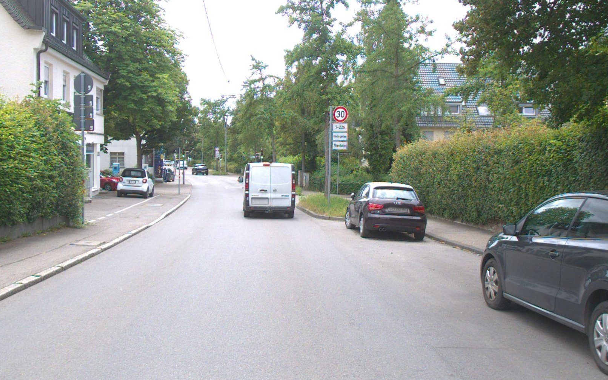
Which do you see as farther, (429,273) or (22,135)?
(22,135)

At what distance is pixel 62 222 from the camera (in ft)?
52.2

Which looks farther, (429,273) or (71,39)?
(71,39)

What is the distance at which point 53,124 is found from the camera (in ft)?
49.1

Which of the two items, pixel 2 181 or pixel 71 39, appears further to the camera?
pixel 71 39

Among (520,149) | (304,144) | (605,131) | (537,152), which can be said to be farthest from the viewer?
(304,144)

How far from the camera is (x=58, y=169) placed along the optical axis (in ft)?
48.0

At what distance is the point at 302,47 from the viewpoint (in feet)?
94.4

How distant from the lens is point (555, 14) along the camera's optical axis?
31.7ft

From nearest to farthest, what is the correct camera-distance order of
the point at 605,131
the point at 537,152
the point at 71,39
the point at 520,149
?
the point at 605,131 → the point at 537,152 → the point at 520,149 → the point at 71,39

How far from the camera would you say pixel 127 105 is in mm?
36952

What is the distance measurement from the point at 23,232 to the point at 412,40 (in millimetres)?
25461

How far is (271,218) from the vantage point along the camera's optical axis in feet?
71.1

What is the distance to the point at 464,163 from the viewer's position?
1877 cm

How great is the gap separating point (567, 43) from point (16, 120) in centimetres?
1084

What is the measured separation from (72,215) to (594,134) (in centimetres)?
1282

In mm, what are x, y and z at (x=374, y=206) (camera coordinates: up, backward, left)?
(-406, -15812, -1813)

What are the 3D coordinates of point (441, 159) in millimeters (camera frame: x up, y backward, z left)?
(995, -21066, -4703)

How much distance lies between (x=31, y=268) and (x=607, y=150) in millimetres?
10273

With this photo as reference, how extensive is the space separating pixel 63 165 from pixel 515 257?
37.4 ft

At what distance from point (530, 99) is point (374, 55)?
25.3 metres

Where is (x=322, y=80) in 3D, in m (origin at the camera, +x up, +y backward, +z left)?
(4.88, -28.61, -0.87)

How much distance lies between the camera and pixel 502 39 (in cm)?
981
